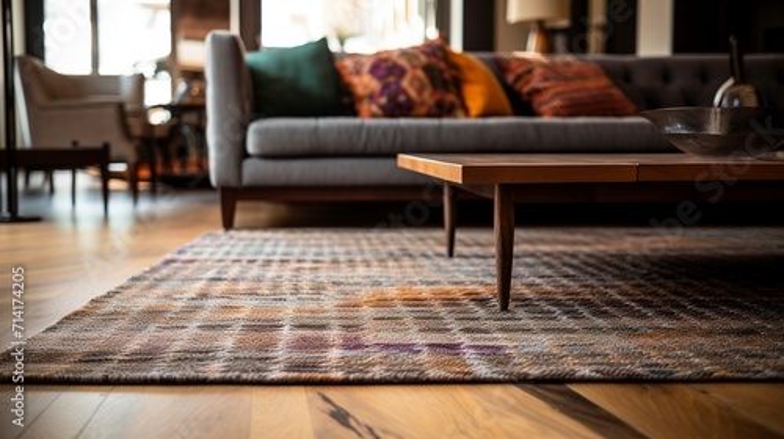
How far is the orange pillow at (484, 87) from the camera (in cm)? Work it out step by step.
Endpoints: (448, 49), (512, 115)
Actual span ≈ 38.9 cm
Apparent span = sqrt((512 - 448)^2 + (115 - 49)^2) = 92 px
Focal length ≈ 820 px
Distance = focal length * actual span / apparent span = 820 * 38.9 / 92 = 346.7 cm
